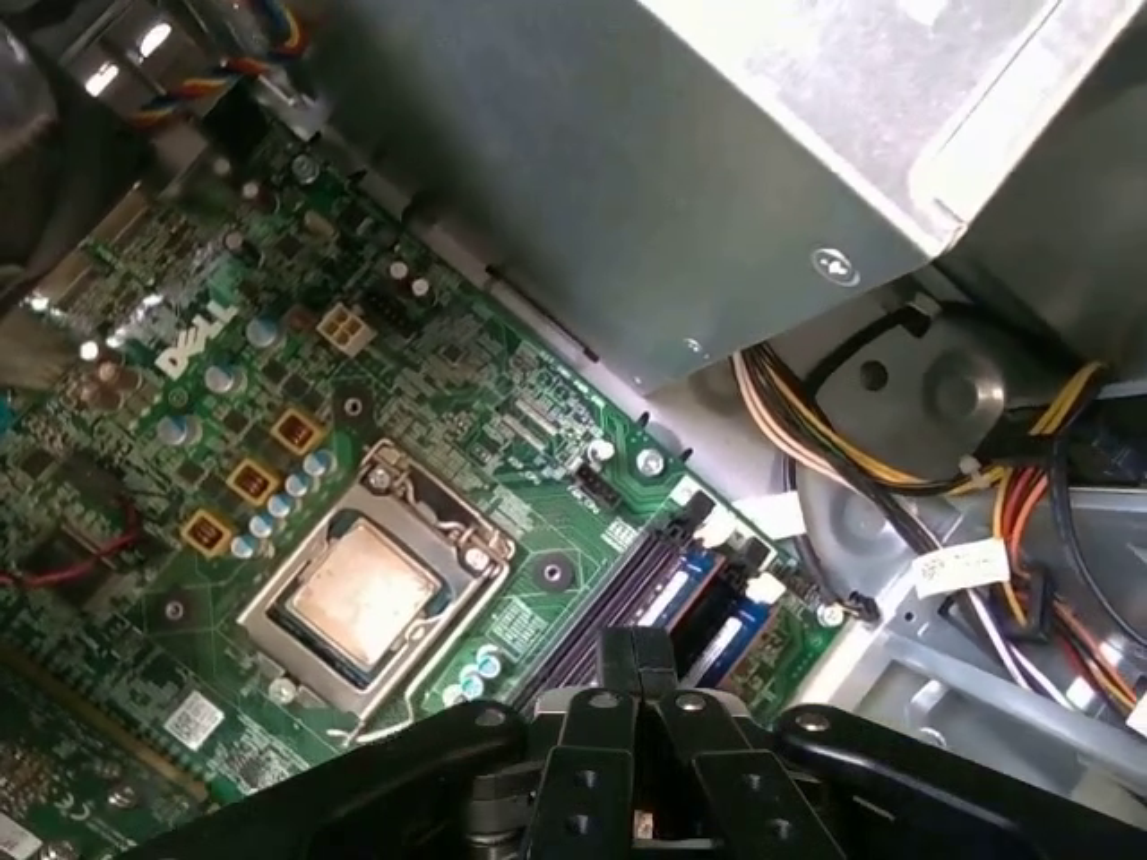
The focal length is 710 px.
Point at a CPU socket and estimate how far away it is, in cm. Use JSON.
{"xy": [361, 613], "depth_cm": 19.6}
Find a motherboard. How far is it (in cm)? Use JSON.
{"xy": [316, 506], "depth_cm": 19.7}
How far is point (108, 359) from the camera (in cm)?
19.6
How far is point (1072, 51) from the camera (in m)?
0.072
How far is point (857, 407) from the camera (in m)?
0.228
